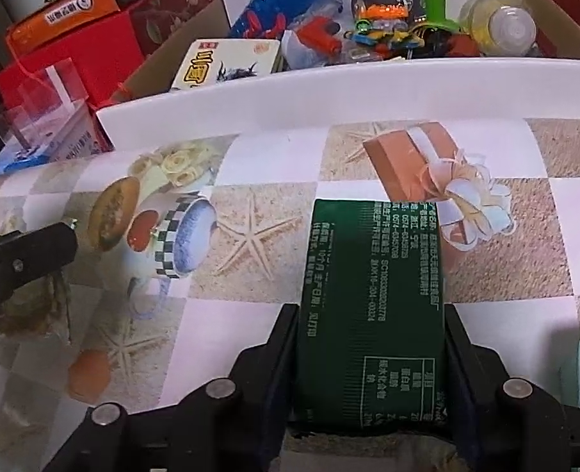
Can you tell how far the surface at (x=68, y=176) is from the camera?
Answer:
27.4 cm.
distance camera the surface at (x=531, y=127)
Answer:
19.6 cm.
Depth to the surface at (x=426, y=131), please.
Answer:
21.3 cm.
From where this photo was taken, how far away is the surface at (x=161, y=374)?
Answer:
17.3 cm.
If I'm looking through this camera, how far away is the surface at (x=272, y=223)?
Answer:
20.2 cm.
